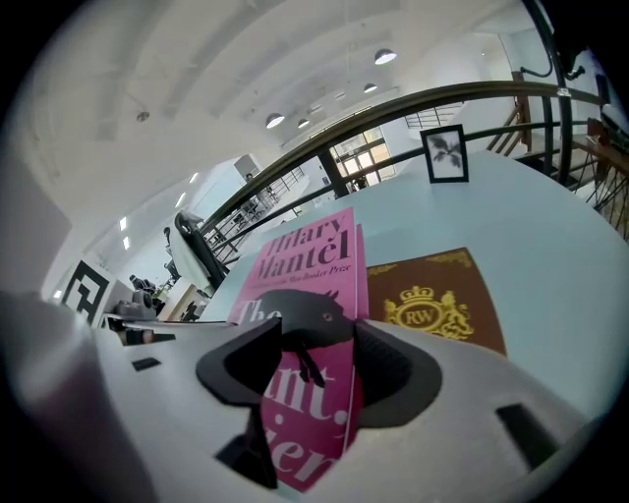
In terms of distance to the camera, which is greater: the pink cover at (305, 264) or the spot at (307, 235)?
spot at (307, 235)
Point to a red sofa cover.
Not in view
